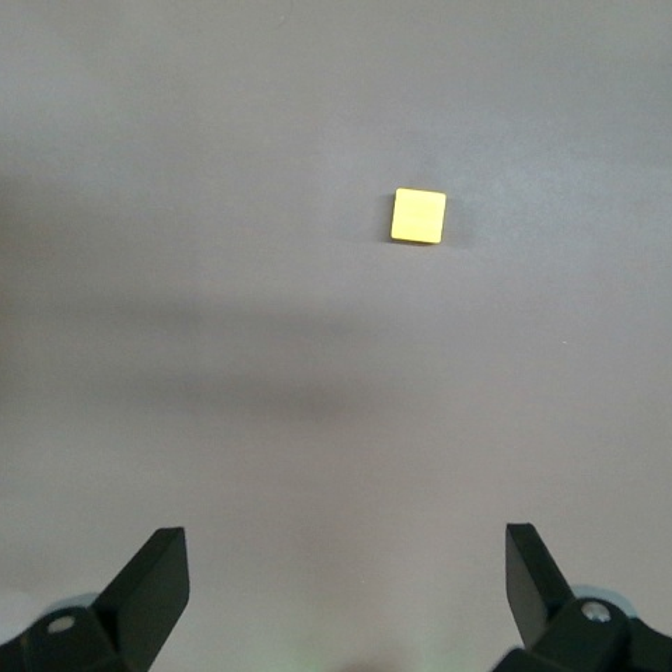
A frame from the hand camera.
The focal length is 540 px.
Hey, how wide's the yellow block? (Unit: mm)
54 mm
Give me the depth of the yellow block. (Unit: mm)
541 mm
